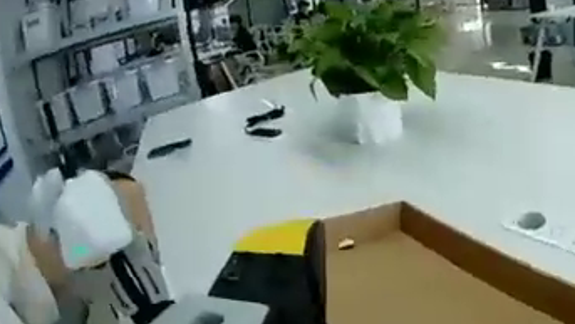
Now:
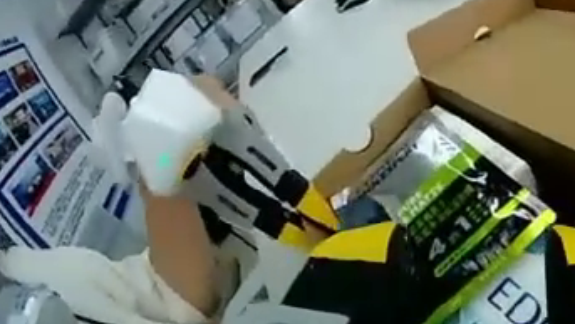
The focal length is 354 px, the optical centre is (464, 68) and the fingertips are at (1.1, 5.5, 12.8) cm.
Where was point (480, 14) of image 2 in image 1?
[349, 227]
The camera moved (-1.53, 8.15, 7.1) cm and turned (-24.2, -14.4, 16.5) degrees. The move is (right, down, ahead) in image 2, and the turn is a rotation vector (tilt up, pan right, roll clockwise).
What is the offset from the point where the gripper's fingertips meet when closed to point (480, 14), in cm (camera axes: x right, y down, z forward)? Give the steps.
Match in image 1: (349, 227)
Lens distortion: too large to triangulate
Depth ≈ 33.4 cm
Right of the camera = (x − centre x) × depth / focal length = (480 − 464) × 33.4 / 354 = 1.5 cm
Down from the camera = (y − centre y) × depth / focal length = (14 − 68) × 33.4 / 354 = -5.1 cm
Offset = (right, down, depth) − fingertips = (1.5, -5.1, 33.4) − (1.1, 5.5, 12.8) = (0.4, -10.6, 20.6) cm
Between the fingers? no
